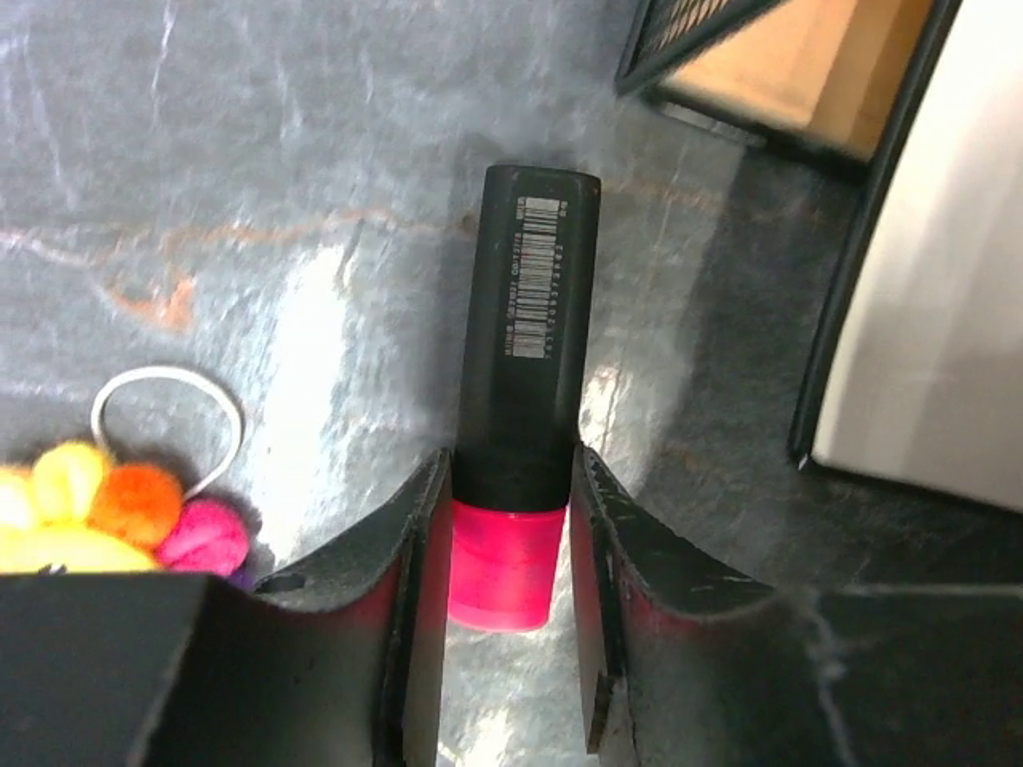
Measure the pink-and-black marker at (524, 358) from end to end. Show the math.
Real span ~ 10.0 cm
Opposite edges: (499, 629), (542, 168)
Apparent span = sqrt((542 - 499)**2 + (629 - 168)**2) = 463 px
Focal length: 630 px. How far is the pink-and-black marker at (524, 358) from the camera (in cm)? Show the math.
Depth = focal length * real span / apparent span = 630 * 10.0 / 463 = 13.6 cm
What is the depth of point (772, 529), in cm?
16.7
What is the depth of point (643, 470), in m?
0.158
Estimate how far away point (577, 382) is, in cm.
13.5
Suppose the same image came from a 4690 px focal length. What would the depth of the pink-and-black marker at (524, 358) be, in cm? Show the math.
Depth = focal length * real span / apparent span = 4690 * 10.0 / 463 = 101.3 cm
